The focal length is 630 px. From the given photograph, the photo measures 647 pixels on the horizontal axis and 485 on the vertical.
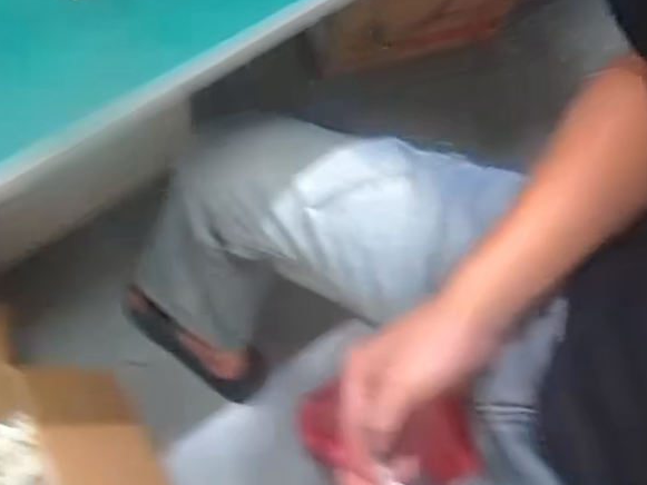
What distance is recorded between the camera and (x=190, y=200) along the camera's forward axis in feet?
2.096

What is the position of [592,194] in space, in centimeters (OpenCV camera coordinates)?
(16.6, -3.3, 44.4)

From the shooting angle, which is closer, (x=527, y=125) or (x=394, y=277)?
(x=394, y=277)

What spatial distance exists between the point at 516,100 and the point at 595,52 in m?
0.168

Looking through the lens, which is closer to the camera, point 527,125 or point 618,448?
point 618,448

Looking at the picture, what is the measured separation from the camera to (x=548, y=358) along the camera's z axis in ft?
1.624

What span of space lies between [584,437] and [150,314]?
0.664 metres

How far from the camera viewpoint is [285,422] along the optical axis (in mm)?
1027

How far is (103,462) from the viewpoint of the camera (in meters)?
0.671

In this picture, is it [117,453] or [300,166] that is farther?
[117,453]

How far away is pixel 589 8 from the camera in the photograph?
133.5 cm

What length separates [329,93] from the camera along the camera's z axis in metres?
1.299

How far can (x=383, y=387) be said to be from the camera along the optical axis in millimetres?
435

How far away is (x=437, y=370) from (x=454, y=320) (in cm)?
3.4

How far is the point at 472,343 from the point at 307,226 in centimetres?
20.1

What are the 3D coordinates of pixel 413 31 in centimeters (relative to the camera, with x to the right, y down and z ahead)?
(17.0, -42.7, 129.3)

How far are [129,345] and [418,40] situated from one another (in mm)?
826

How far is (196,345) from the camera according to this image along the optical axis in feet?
3.182

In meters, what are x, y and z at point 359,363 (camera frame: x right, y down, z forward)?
(0.020, 0.081, 0.452)

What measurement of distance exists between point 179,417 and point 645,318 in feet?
2.252

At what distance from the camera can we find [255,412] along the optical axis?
3.321ft

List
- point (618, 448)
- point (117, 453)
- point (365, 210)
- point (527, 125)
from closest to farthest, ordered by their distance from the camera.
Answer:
point (618, 448)
point (365, 210)
point (117, 453)
point (527, 125)

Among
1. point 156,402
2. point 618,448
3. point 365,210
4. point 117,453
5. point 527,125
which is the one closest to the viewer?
point 618,448
